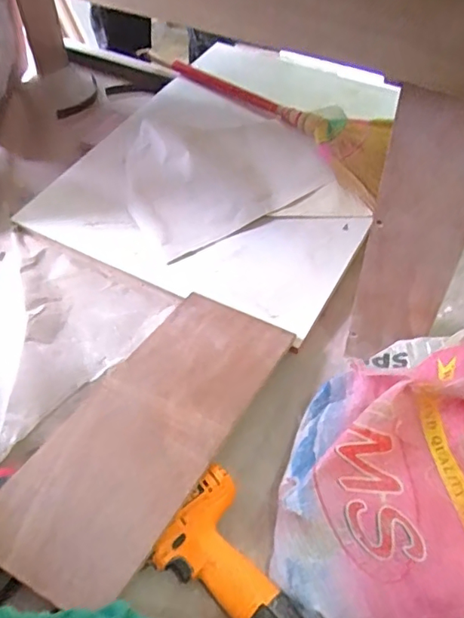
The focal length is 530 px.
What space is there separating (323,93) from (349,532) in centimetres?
108.1

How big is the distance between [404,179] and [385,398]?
9.75 inches

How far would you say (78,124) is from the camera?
1.265 meters

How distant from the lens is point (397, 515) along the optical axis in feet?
1.860

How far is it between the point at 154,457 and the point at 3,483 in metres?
0.171

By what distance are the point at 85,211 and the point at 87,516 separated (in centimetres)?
58.4

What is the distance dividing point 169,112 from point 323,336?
616 mm

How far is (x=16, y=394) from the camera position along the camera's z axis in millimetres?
730

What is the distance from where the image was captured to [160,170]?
1002 mm

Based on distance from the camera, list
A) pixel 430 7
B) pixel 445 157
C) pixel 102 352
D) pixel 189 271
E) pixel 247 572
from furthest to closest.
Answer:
pixel 189 271, pixel 102 352, pixel 247 572, pixel 445 157, pixel 430 7

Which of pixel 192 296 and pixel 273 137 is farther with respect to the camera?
pixel 273 137

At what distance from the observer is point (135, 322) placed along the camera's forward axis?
32.73 inches

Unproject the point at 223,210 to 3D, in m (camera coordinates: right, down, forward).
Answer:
(-0.015, -0.179, 0.959)

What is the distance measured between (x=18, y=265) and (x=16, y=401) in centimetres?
28.1

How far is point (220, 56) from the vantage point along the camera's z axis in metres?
1.330

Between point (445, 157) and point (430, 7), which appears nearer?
point (430, 7)

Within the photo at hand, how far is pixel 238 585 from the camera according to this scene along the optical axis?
555mm

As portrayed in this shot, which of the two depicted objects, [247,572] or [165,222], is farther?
[165,222]

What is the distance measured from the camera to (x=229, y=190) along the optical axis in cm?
98.3

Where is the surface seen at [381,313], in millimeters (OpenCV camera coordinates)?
(195, 6, 684)

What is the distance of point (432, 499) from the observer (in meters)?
0.573

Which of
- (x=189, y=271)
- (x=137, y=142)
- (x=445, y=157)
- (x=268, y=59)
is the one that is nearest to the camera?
(x=445, y=157)

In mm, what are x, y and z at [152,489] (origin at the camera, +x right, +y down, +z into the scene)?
(-89, 203, 599)
